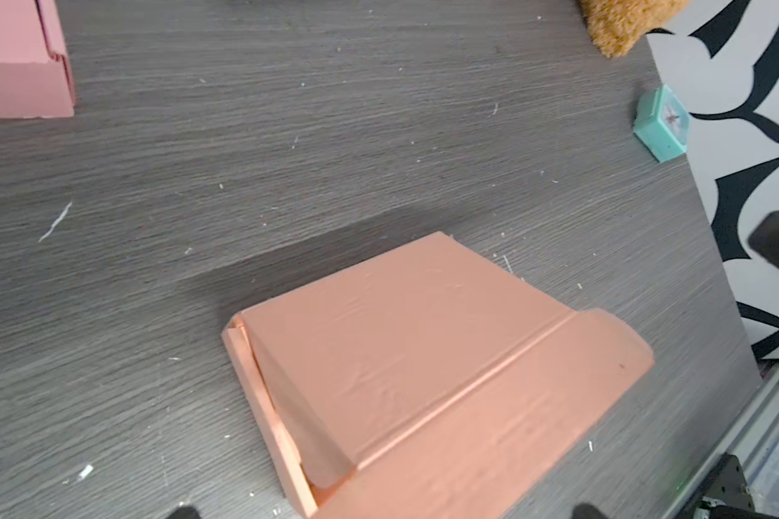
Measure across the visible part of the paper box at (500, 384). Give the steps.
Real span ~ 19.1 cm
Edge pixels: (278, 474), (633, 331)
Span in pixels = sqrt((633 - 278)**2 + (474 - 331)**2) = 383 px
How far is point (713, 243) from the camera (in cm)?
55.3
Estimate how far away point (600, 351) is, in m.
0.198
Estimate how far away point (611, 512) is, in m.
0.379
